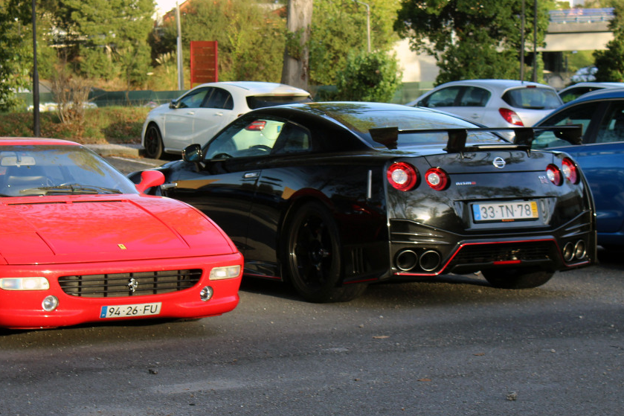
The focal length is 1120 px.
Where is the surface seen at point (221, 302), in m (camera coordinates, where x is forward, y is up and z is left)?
(7.11, -0.60, 0.58)

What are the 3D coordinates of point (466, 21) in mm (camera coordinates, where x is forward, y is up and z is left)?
(41576, 6850, -5664)

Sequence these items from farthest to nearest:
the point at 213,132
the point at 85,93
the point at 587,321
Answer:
the point at 85,93, the point at 213,132, the point at 587,321

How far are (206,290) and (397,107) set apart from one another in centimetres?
299

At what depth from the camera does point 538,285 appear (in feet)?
30.5

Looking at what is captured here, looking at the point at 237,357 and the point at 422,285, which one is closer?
the point at 237,357

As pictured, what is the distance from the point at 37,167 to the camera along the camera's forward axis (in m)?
7.81

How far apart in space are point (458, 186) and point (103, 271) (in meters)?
2.69

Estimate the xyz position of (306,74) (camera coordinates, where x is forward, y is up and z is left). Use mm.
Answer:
(28474, 3372, 133)

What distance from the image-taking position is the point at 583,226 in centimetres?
848

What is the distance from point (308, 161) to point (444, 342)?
216cm

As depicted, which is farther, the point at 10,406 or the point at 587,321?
the point at 587,321

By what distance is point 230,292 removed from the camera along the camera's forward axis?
7.15 meters

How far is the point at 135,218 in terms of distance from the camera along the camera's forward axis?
7.24 m

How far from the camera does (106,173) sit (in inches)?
318

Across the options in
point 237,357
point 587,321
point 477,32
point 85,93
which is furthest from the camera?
point 477,32

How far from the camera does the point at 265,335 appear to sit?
7.19m

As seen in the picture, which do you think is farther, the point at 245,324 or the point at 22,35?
the point at 22,35

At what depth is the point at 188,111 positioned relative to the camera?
21979mm

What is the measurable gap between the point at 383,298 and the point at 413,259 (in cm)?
95

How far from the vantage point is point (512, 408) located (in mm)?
5358

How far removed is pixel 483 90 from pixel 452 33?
22874 mm

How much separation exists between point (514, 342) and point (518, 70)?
1459 inches
